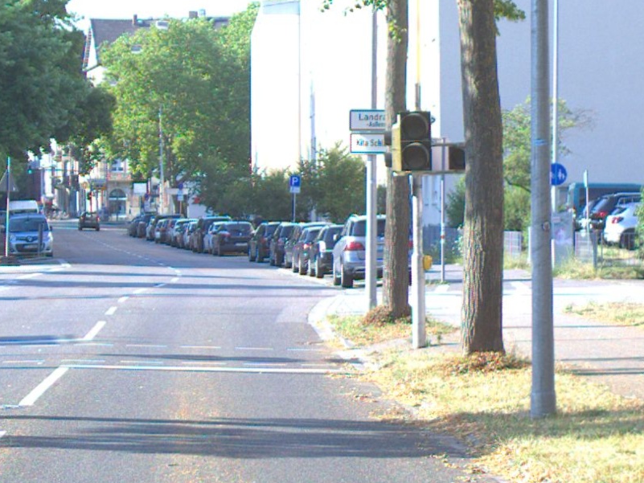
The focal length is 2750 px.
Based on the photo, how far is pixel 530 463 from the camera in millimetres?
17930

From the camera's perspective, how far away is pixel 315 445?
19820 mm

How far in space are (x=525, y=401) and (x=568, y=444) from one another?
4.79 meters

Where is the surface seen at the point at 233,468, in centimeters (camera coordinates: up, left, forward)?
(-146, 57, 1778)

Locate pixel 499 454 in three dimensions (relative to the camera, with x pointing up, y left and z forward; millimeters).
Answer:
(-1463, -1231, 19108)

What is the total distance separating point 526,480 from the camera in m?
17.2

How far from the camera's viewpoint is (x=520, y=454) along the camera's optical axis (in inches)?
724

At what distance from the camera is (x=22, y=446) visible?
1910 cm

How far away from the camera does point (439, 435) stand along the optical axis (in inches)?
826

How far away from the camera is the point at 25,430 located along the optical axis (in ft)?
67.3

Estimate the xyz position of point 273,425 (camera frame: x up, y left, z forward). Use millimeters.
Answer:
(-1422, 376, 21441)

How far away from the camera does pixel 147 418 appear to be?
21.9 m

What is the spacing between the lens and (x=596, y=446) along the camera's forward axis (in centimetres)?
1836
